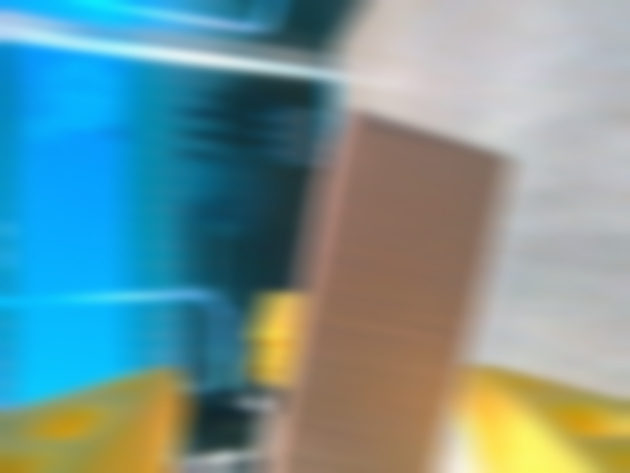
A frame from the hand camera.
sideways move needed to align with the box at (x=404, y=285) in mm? right 19 millimetres
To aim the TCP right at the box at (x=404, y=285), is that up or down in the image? up
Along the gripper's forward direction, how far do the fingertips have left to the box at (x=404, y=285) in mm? 6 millimetres
